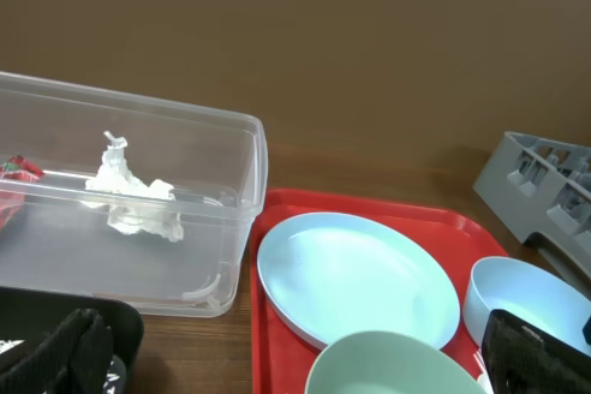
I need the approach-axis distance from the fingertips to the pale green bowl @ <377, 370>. Around 11.6 cm forward.
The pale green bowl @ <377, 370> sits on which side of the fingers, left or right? I'm going with right.
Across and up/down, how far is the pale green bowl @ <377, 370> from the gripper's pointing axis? Move the gripper 5.6 cm right and 15.6 cm down.
